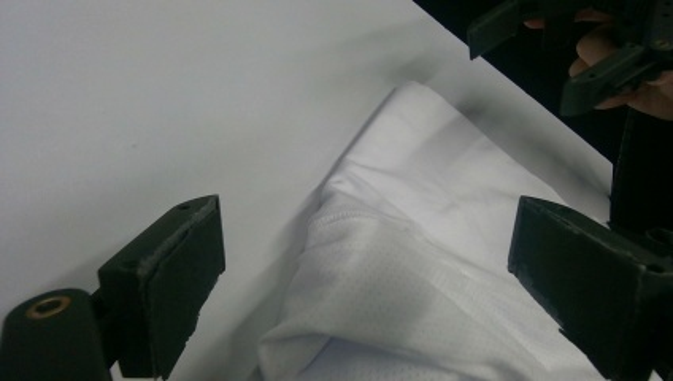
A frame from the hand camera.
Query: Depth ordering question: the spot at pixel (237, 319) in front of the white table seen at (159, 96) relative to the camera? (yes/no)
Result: yes
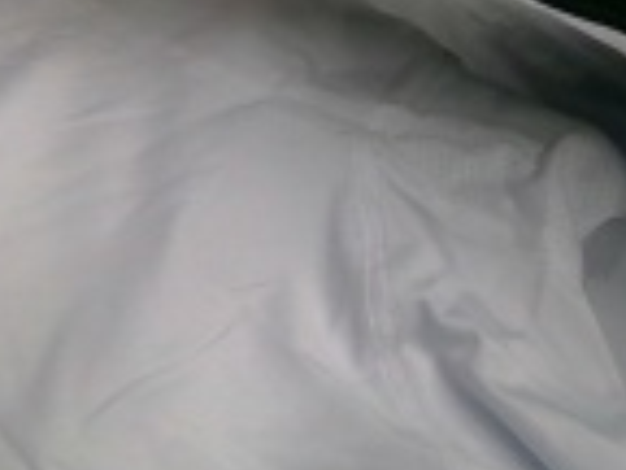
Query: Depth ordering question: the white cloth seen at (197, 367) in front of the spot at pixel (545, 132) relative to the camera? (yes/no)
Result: yes
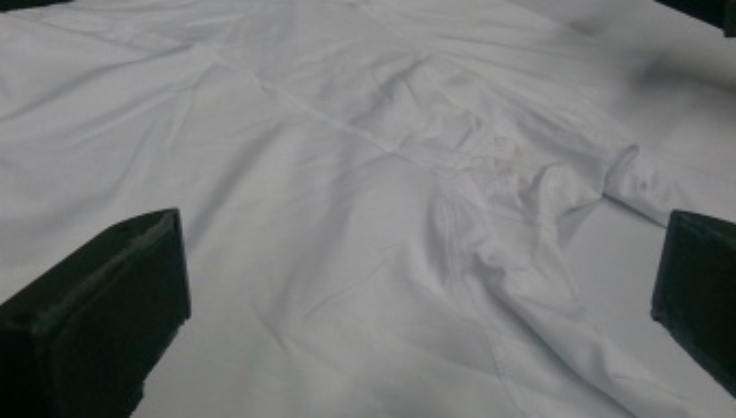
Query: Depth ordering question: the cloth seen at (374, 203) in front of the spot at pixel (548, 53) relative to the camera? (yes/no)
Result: yes
